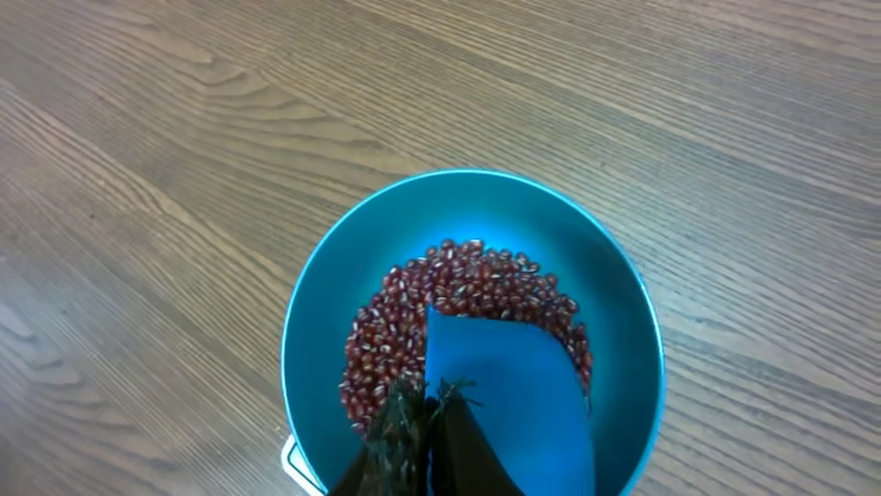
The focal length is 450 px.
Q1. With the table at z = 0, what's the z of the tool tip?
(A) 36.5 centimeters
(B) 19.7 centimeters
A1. (B)

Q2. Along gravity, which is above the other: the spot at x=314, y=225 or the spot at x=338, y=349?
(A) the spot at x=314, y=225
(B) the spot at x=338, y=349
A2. (B)

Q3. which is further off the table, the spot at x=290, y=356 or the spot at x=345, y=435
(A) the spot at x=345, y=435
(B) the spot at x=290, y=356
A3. (B)

